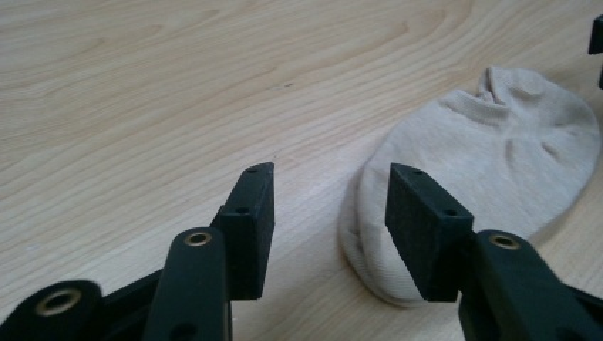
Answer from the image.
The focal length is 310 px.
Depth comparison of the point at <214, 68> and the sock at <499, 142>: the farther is the point at <214, 68>.
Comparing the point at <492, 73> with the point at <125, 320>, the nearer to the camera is the point at <125, 320>.
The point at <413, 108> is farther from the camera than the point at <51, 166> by 4 cm.
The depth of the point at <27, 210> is 15 cm.
